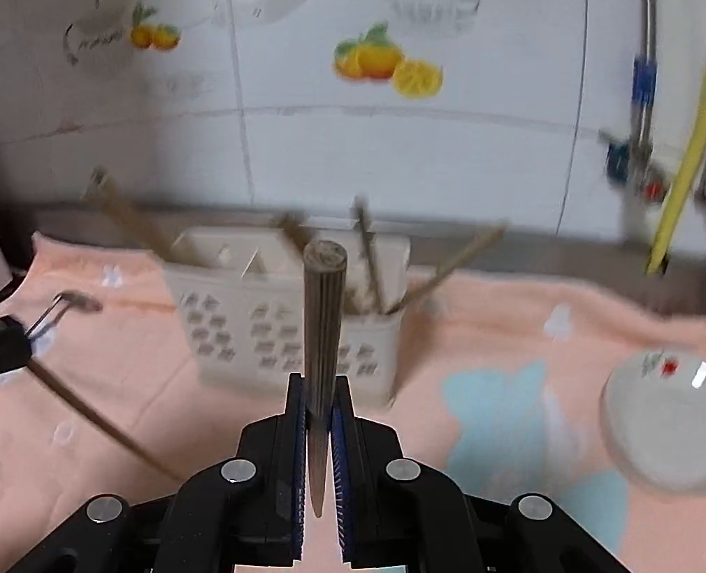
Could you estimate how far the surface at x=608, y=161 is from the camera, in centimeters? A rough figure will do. Looks like 36 cm.
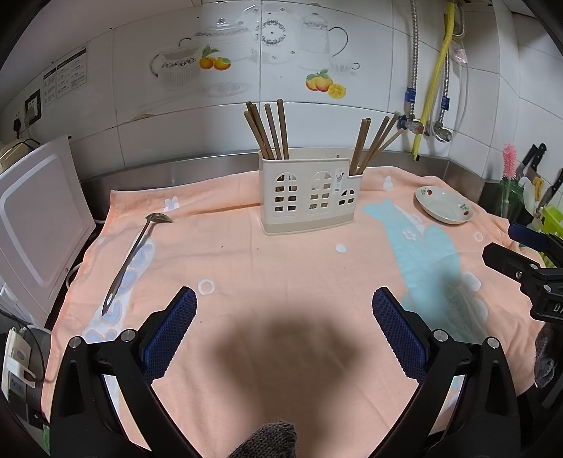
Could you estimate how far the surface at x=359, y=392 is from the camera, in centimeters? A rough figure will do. Looks like 18 cm.
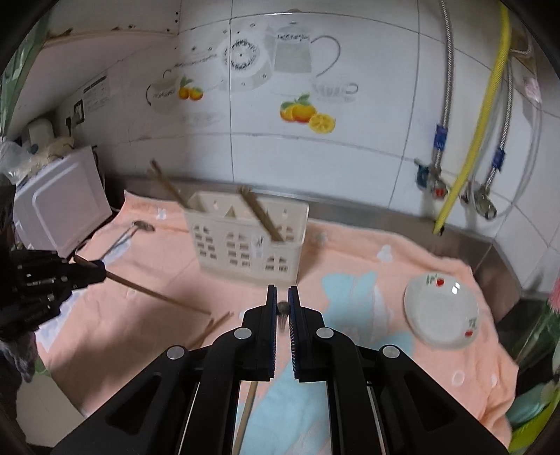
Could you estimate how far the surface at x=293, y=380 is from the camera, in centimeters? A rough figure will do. Looks like 25 cm.
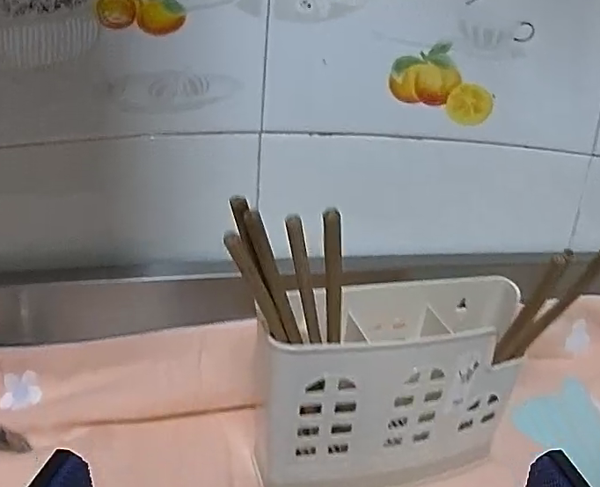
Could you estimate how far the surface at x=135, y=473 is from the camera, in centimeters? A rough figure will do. Looks like 37 cm.
